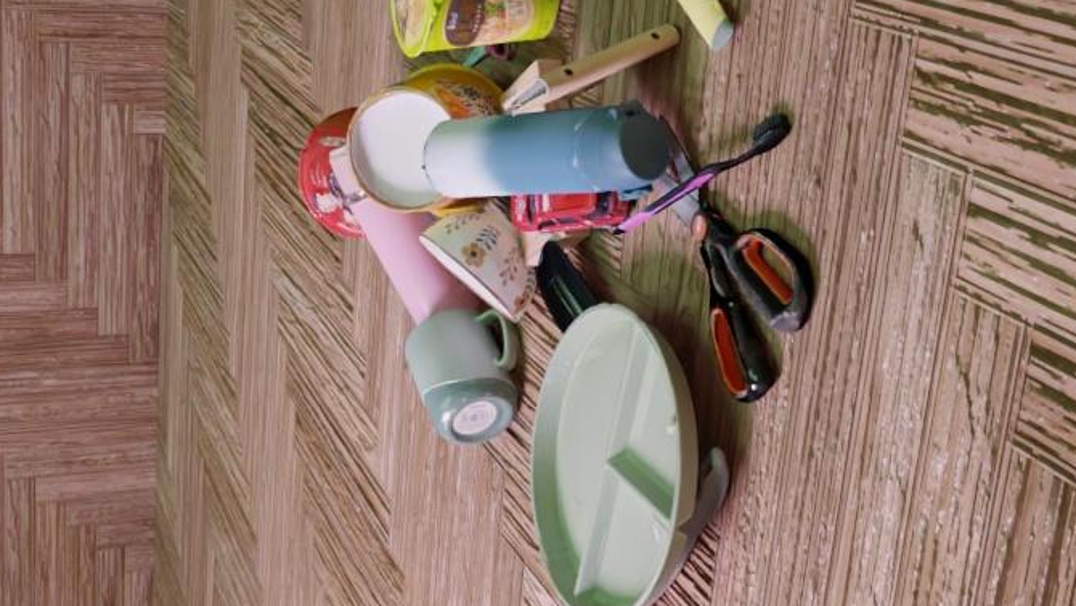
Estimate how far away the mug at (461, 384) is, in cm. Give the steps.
Edges: (461, 308), (461, 444)
Real size across the line of sight ≈ 12.5 cm
Size in the image = 444 − 308 = 136 px
Focal length ≈ 1470 px
Distance = focal length × real size / size in the image = 1470 × 12.5 / 136 = 135.1 cm
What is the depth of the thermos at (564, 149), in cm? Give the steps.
Edges: (423, 153), (674, 148)
Real size across the line of sight ≈ 18.7 cm
Size in the image = √((674 − 423)² + (153 − 148)²) = 251 px
Distance = focal length × real size / size in the image = 1470 × 18.7 / 251 = 109.5 cm
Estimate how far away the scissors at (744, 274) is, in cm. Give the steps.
Edges: (778, 111), (742, 402)
Real size across the line of sight ≈ 20.0 cm
Size in the image = √((778 − 742)² + (402 − 111)²) = 293 px
Distance = focal length × real size / size in the image = 1470 × 20.0 / 293 = 100.3 cm
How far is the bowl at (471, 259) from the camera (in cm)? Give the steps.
Edges: (437, 215), (531, 300)
Real size across the line of sight ≈ 11.1 cm
Size in the image = √((531 − 437)² + (300 − 215)²) = 127 px
Distance = focal length × real size / size in the image = 1470 × 11.1 / 127 = 128.5 cm
